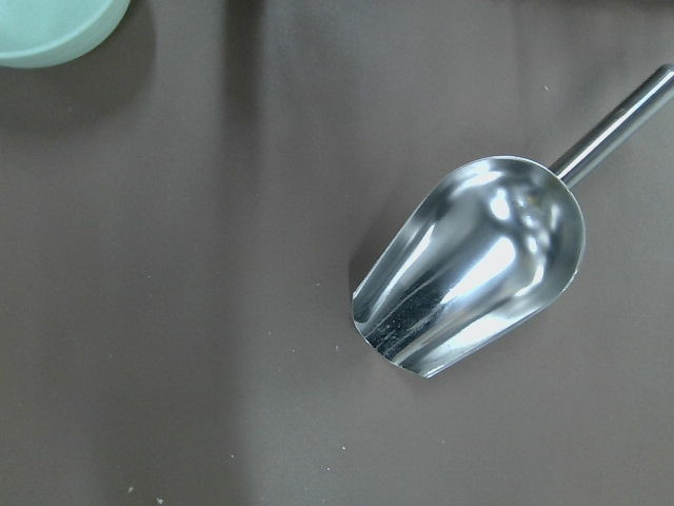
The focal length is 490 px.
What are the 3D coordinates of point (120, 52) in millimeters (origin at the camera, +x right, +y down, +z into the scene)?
(-138, -126, 308)

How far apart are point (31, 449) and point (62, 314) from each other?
8.4 cm

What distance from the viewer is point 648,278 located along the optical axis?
0.336 meters

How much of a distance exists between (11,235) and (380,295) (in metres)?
0.231

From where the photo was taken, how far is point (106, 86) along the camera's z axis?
307mm

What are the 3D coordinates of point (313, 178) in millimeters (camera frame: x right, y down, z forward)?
(-16, -47, 317)

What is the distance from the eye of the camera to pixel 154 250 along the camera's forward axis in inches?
12.07

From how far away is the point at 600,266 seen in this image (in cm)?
33.4

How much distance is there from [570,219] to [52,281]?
1.031ft

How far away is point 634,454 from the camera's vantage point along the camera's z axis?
33.1 cm

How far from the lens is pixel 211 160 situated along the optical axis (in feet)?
1.022

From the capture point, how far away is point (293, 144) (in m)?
0.317

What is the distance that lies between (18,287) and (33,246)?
0.027 meters

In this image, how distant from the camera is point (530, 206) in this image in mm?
294

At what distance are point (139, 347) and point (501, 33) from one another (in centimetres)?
31.6

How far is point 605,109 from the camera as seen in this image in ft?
1.108

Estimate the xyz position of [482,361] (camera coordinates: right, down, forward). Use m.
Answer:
(0.096, 0.073, 0.324)

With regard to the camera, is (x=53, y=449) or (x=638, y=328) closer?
(x=53, y=449)

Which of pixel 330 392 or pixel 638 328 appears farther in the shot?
pixel 638 328

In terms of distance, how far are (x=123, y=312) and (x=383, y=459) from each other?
0.624 feet

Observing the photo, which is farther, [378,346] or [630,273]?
[630,273]
